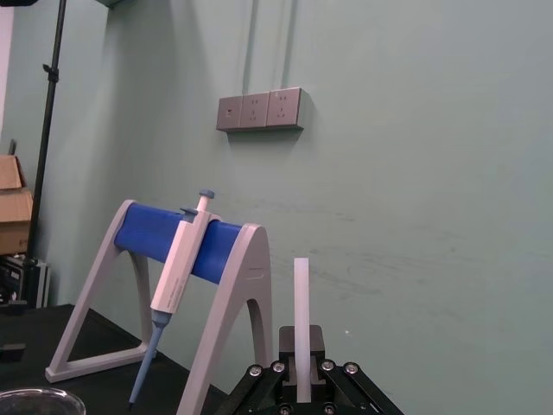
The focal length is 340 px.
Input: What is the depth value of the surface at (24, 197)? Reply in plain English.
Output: Somewhere near 156.9 cm.
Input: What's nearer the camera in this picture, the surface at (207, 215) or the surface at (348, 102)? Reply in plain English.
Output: The surface at (207, 215) is closer.
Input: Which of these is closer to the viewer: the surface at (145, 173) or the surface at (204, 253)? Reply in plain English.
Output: The surface at (204, 253).
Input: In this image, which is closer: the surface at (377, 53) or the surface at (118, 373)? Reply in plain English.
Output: It's the surface at (118, 373).
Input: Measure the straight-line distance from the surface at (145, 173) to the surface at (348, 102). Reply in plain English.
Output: Looks like 75.2 cm.
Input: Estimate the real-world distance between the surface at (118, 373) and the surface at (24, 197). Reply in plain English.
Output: About 143.3 cm.
